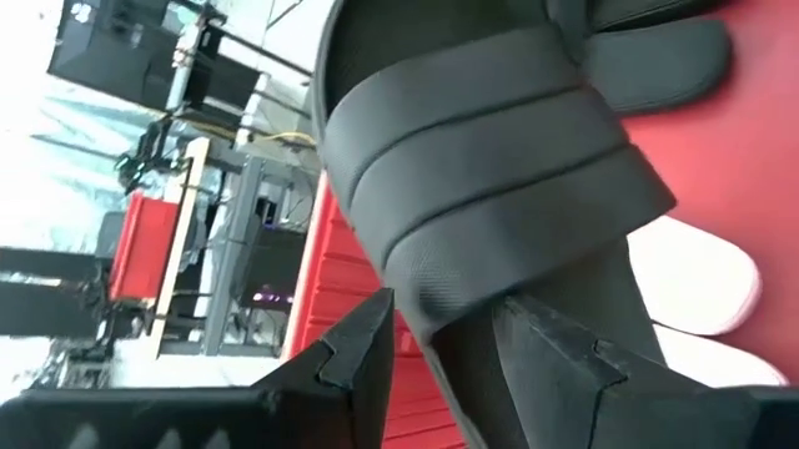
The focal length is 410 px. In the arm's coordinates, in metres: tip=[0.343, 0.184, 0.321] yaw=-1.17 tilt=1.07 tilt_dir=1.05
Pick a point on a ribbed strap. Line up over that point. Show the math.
Ribbed strap: at (456, 311)
Spot straight below the gripper: (440, 299)
Gap right in the picture ≈ 0.003 m
Gap up in the picture ≈ -0.003 m
Picture right, in the arm's axes = (cos(yaw), sin(yaw)) = (cos(-1.17), sin(-1.17)) = (0.390, -0.921)
Picture up, in the arm's axes = (-sin(yaw), cos(yaw)) = (0.921, 0.390)
Move = gap right × picture right + gap up × picture up = 0.003 × (0.390, -0.921) + (-0.003) × (0.921, 0.390) = (-0.002, -0.004) m
New position = tip + move = (0.343, 0.184) + (-0.002, -0.004) = (0.341, 0.180) m
Distance to move = √((-0.002)² + (-0.004)²) = 0.004 m
Already lined up (within 0.02 m)? 0.004 < 0.02, so yes
